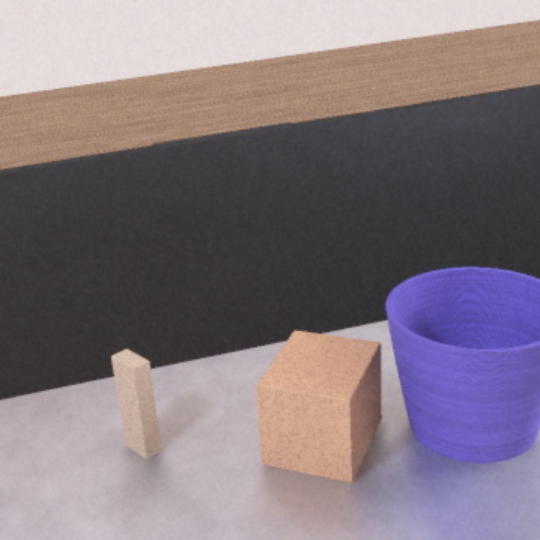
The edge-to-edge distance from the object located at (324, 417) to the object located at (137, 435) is 9.2 centimeters.
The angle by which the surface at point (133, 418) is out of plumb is 0°.
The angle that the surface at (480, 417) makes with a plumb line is 10°.
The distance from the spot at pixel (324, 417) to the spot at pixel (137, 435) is 17.0 centimeters.
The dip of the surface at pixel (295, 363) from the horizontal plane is 0°.
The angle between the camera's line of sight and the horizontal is 25°.
